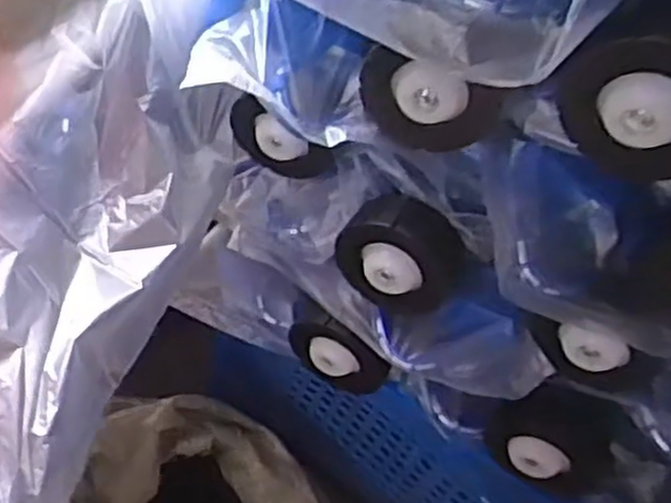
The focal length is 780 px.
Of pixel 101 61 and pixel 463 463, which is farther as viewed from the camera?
pixel 463 463

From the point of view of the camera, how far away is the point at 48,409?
0.368 m

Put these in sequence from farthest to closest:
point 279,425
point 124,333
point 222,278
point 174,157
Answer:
point 279,425, point 222,278, point 174,157, point 124,333

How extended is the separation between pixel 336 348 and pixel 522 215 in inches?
5.82

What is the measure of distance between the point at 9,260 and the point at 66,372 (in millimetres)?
67

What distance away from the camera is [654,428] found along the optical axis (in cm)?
44.4

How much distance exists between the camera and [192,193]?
46.8 centimetres

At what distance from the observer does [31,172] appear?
0.424 metres

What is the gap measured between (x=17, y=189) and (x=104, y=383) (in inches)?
4.65

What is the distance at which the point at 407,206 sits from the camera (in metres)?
0.435

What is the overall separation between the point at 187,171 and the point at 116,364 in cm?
13.0

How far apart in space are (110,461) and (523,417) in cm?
30.9

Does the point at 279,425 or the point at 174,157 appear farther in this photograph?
the point at 279,425

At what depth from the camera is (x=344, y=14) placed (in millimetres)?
360

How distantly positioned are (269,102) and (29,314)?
0.166 meters

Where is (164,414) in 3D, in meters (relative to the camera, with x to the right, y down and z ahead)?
(-0.134, 0.128, 0.592)

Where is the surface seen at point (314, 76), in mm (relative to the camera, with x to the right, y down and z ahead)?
(-13, -95, 439)

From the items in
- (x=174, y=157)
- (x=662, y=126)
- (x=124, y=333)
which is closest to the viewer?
(x=662, y=126)

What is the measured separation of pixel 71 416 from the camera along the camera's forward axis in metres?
0.383

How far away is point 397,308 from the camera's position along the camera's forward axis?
476 millimetres

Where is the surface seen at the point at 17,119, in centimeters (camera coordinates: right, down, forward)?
(-17.8, -7.5, 42.0)

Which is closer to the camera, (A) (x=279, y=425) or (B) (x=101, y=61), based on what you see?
(B) (x=101, y=61)

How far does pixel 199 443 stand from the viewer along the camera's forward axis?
0.603m
